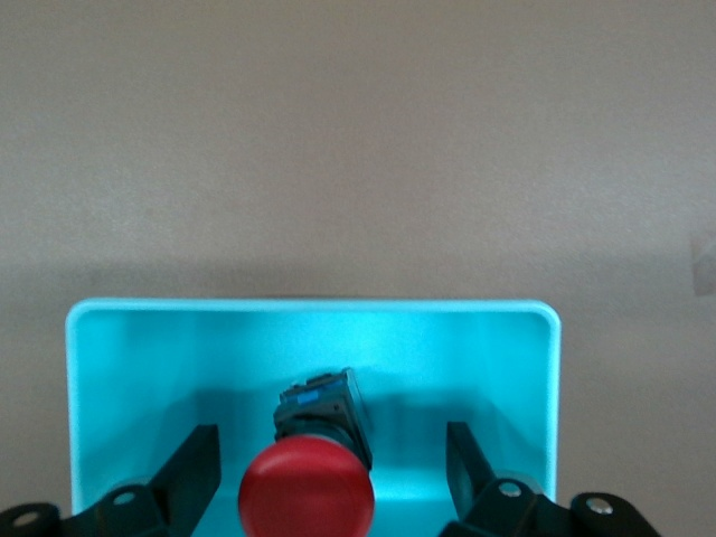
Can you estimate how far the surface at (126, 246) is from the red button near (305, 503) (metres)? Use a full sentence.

The surface at (126, 246) lies at a distance from the red button near (305, 503) of about 0.138 metres.

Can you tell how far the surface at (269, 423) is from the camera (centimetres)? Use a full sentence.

Along the camera's viewing axis, the surface at (269, 423) is 19.9 centimetres out.

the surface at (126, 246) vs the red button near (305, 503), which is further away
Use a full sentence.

In this photo, of the surface at (126, 246) and the red button near (305, 503), the more distant one is the surface at (126, 246).

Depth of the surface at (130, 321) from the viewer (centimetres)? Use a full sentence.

The surface at (130, 321) has a depth from the camera of 15.2 centimetres.

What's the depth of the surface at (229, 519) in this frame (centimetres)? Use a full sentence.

The depth of the surface at (229, 519) is 19.2 centimetres.

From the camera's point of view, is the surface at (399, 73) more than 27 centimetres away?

no

